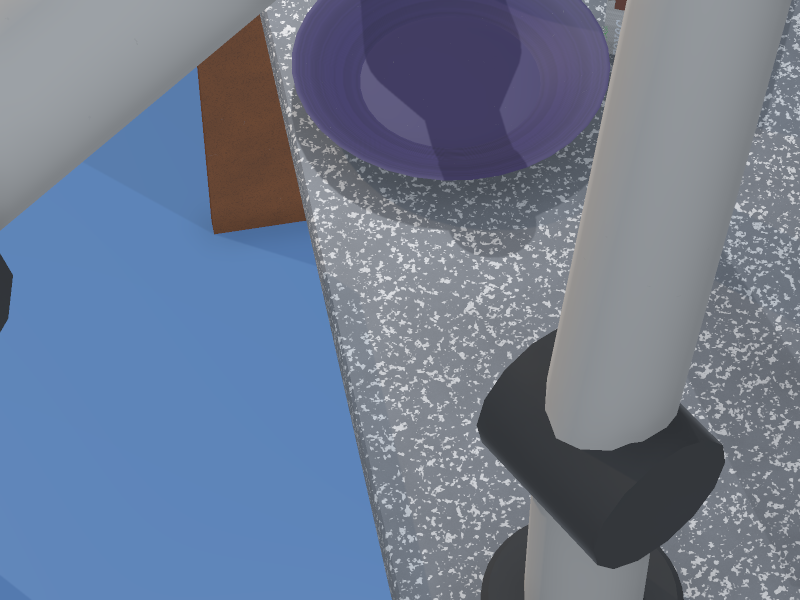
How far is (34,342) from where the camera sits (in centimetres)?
254.3

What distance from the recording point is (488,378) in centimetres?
148.8

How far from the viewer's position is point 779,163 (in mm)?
1596

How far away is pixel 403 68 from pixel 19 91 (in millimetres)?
910

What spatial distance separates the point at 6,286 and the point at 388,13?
3.059ft

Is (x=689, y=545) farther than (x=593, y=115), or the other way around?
(x=593, y=115)

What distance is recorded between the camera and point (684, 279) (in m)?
1.100

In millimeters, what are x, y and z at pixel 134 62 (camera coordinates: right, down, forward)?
(-83, -74, 757)

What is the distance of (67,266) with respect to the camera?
2.606m

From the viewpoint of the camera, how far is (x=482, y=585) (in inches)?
53.55

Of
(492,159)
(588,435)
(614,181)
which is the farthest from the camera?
(492,159)

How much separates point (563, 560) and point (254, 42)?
1233 mm

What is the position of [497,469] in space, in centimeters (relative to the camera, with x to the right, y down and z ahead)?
(5.8, 10.1, 144.6)

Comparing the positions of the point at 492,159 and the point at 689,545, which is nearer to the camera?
the point at 689,545

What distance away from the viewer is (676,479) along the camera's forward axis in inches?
47.46

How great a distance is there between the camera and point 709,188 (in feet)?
3.465

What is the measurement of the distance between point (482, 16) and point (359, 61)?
94 mm

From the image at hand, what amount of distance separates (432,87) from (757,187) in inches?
8.94

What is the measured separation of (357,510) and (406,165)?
898mm

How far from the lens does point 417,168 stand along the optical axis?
5.141ft

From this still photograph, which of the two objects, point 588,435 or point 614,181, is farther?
point 588,435

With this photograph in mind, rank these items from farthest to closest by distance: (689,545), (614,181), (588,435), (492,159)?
(492,159)
(689,545)
(588,435)
(614,181)

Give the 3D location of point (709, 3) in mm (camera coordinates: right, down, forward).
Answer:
(124, -119, 976)
